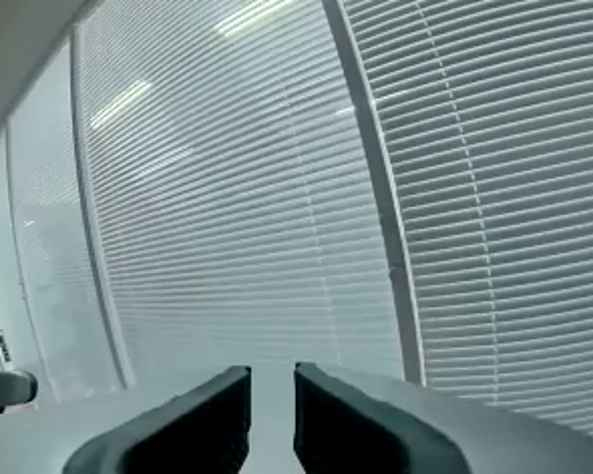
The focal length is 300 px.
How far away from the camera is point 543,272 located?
1.800 feet

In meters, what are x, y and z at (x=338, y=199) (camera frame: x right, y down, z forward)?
(0.101, -0.088, 0.714)

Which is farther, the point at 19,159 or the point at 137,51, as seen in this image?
the point at 19,159

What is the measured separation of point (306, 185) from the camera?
29.29 inches

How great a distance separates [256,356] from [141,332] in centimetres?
54.0

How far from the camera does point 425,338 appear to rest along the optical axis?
65.5 centimetres

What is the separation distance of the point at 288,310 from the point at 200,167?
1.626 ft

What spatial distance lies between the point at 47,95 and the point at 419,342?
2.08 metres

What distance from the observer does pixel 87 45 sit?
109.4 centimetres

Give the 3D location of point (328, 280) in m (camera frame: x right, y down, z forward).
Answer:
(0.079, 0.107, 0.744)

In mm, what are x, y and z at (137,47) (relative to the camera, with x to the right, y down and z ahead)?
(-605, -730, 947)

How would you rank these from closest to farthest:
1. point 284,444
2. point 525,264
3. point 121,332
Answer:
1. point 525,264
2. point 284,444
3. point 121,332

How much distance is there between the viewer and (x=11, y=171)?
64.44 inches

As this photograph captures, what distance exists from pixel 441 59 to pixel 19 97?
2527 mm

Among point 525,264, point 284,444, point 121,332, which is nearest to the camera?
point 525,264

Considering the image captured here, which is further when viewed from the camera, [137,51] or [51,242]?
[51,242]

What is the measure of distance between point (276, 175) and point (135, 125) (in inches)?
24.88

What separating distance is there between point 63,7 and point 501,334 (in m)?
2.16

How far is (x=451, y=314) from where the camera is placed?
630mm

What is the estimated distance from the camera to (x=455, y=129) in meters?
0.59

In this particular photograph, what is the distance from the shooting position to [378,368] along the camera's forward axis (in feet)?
2.32

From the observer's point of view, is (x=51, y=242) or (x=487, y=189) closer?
(x=487, y=189)

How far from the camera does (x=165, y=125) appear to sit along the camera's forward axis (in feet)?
3.02
